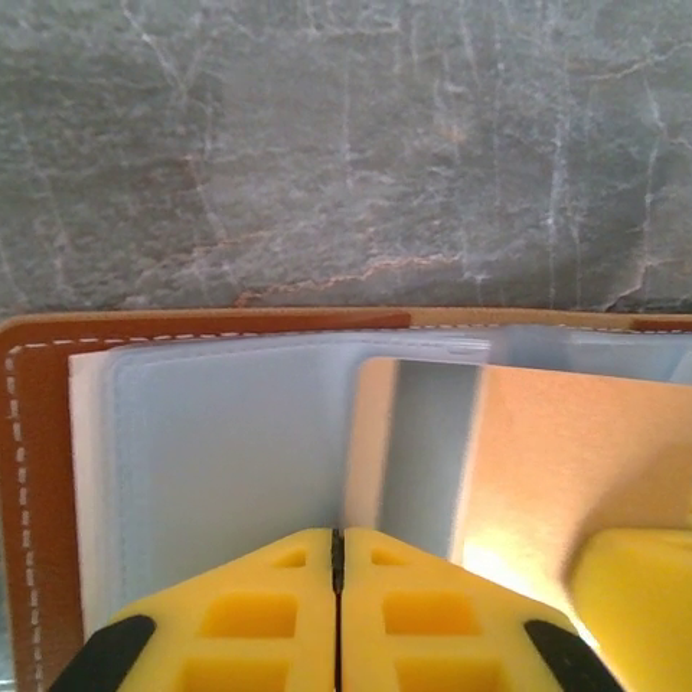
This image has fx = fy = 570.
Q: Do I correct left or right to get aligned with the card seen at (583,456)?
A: right
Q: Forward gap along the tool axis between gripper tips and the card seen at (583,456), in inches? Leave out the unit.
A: 0.2
